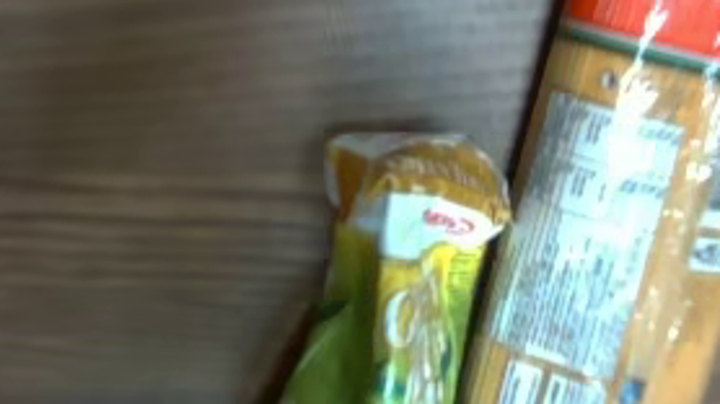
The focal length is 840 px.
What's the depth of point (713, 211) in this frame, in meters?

I'd estimate 0.243 m.

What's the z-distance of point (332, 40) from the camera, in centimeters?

26.2 cm or so.

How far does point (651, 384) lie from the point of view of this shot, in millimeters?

Point (651, 384) sits about 258 mm away.

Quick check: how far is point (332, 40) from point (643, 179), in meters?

About 0.103 m apart.

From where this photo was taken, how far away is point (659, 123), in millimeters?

That's 231 mm.

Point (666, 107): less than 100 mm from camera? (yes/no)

no

